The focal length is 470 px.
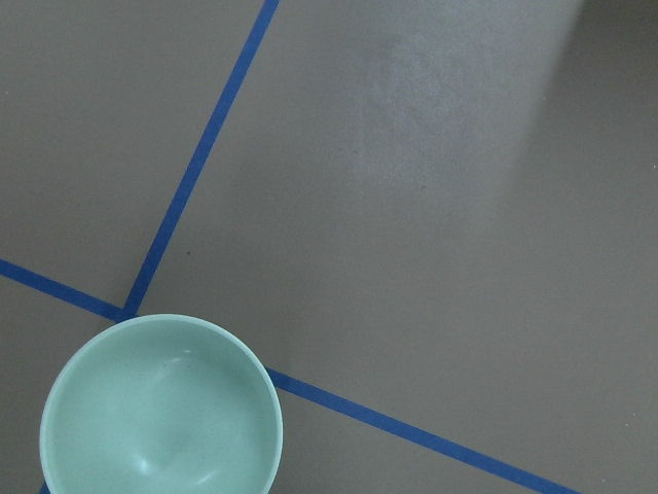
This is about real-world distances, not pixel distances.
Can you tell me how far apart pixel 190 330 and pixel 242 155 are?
0.130m

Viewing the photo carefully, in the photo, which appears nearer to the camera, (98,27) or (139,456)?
(139,456)

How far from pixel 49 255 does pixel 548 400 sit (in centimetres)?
36.4

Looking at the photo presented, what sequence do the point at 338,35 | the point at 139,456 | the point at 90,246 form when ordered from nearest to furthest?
the point at 139,456 < the point at 90,246 < the point at 338,35

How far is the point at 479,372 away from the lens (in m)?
0.337

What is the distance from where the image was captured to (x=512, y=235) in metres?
0.346

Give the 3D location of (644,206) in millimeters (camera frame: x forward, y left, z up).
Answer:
(354, -236, 29)

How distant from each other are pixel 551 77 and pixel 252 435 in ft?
1.094

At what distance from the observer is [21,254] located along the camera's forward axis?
325mm

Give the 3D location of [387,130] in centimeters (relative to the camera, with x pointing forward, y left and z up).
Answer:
(34.7, -4.2, 8.4)

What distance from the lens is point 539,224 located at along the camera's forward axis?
34.8 centimetres

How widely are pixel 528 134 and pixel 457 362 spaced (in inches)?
6.96

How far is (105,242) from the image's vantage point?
0.329m

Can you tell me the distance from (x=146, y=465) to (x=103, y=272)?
5.17 inches

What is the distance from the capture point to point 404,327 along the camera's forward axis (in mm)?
336

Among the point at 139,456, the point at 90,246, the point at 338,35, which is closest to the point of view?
the point at 139,456

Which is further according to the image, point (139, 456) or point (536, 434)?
point (536, 434)

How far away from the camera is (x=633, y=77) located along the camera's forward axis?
36.2 centimetres

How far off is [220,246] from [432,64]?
206 mm

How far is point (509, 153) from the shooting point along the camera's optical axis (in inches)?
13.83

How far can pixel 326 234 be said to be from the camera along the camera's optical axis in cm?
33.9

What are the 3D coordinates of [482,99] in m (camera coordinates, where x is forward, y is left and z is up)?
(0.354, -0.114, 0.109)
